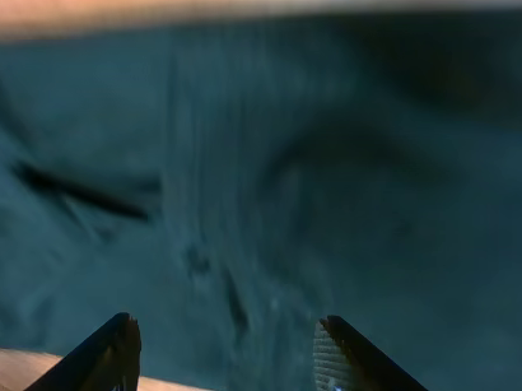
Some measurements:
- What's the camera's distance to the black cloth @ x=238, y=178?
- 19.4 cm
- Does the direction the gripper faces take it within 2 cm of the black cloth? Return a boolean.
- True
